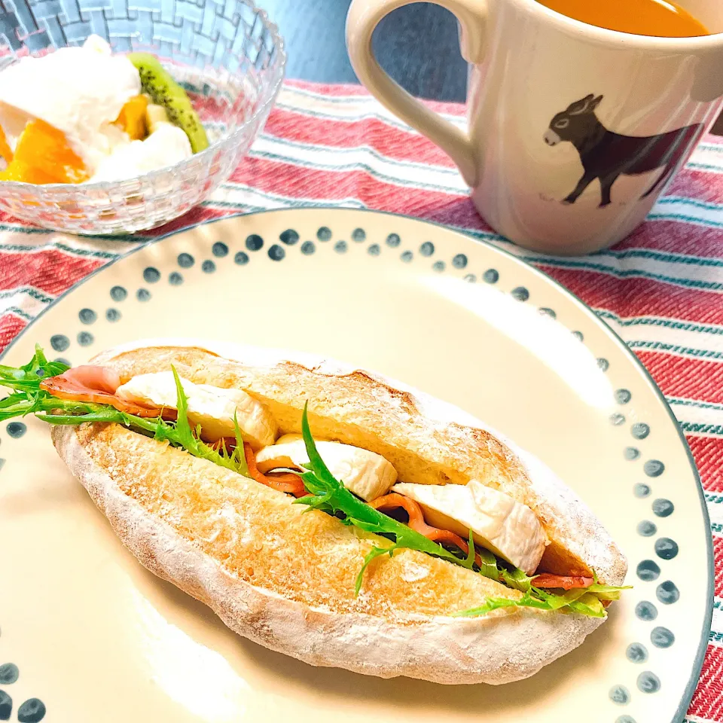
What would you say the width of the ciabatta bread roll at (324, 553) is in inches? Leave out the unit.
Answer: 3.2
Out of the ciabatta bread roll at (324, 553) and the kiwi slice at (169, 98), which one is the farther away?
Answer: kiwi slice
Which is larger when measured along its greatest length, the kiwi slice at (169, 98) or the ciabatta bread roll at (324, 553)?
Answer: ciabatta bread roll
